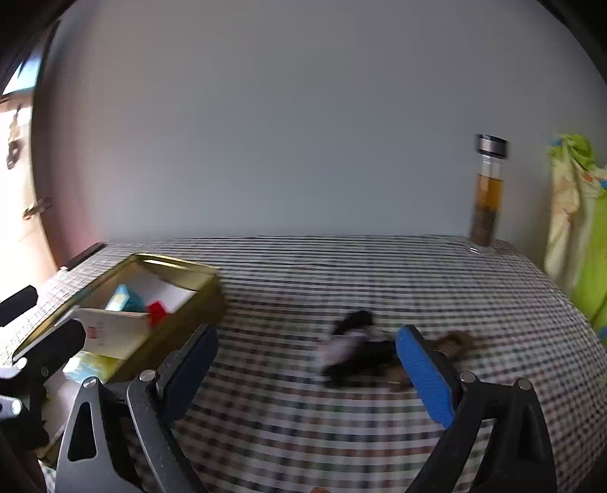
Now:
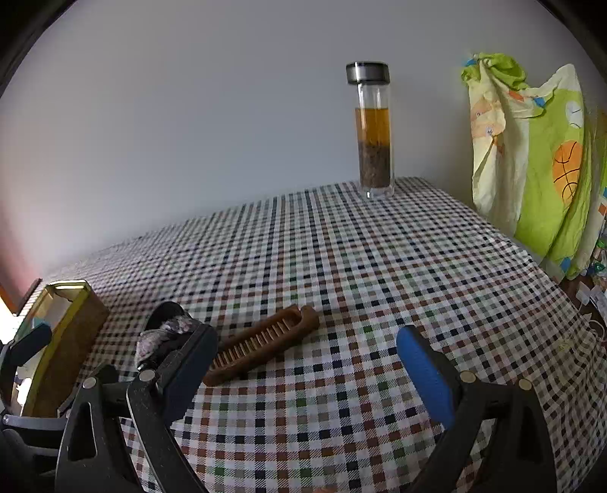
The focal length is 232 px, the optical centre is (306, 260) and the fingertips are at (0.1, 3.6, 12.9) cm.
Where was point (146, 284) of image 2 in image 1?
[280, 287]
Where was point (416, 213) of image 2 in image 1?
[511, 273]
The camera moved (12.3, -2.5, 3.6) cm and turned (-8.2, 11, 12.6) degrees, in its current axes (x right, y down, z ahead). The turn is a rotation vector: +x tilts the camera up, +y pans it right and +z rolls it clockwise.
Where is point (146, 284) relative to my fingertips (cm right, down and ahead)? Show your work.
Same point in image 1: (280, 287)
Lens distortion: too large to triangulate
Estimated depth ~ 24.8 cm
Right of the camera ~ -20.8 cm
Down from the camera ~ 3.1 cm
Offset = (right, down, depth) - fingertips = (-20.8, 3.1, 24.8) - (0.1, 3.6, 12.9) = (-20.9, -0.5, 11.9) cm
Would closing now pinch that exact spot? no
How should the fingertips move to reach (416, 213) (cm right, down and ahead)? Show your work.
Same point in image 1: (511, 273)
Lens distortion: too large to triangulate
Estimated depth ~ 29.2 cm
Right of the camera ~ 15.2 cm
Down from the camera ~ -6.4 cm
Offset = (right, down, depth) - fingertips = (15.2, -6.4, 29.2) - (0.1, 3.6, 12.9) = (15.1, -10.0, 16.3) cm
Would closing now pinch that exact spot? no
